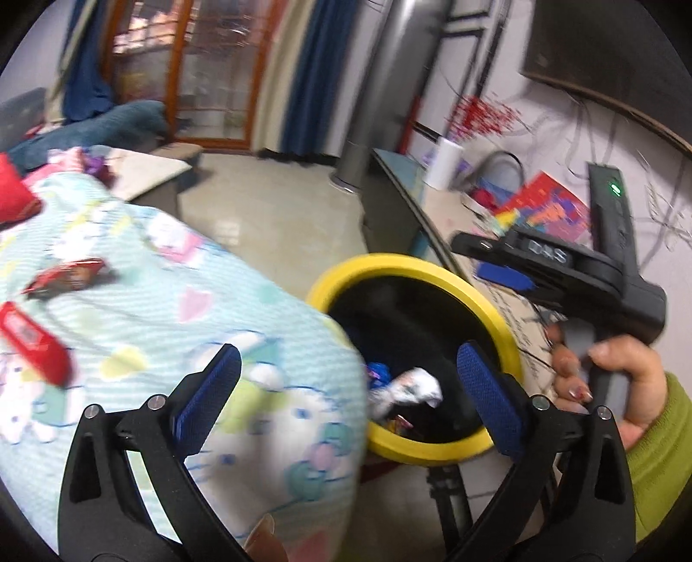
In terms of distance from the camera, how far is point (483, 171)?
3.147 ft

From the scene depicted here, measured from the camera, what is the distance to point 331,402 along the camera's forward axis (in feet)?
0.471

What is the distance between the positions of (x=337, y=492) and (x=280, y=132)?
198.1 centimetres

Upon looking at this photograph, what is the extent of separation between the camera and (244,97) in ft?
5.655

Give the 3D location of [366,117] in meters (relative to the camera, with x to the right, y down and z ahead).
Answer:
(0.133, -0.998, 1.469)

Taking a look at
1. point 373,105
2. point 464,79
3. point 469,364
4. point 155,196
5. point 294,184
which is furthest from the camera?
point 294,184

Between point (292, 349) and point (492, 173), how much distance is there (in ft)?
3.571

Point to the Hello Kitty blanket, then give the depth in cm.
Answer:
[173, 311], 15.6 cm

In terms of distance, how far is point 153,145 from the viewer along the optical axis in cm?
150.1

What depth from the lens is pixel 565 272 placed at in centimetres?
11.4

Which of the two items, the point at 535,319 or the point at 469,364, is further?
the point at 535,319

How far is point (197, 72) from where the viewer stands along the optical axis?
1.471m

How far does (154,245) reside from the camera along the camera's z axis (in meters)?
0.194

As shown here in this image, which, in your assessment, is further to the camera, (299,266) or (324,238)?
(324,238)

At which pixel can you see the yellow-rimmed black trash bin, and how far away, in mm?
(510, 342), 292 mm

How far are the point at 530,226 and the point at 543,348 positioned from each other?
0.416 metres

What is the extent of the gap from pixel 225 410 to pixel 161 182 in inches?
28.99

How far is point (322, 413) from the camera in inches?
5.32

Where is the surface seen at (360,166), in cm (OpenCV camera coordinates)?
(10.0, -72.4, 167.1)
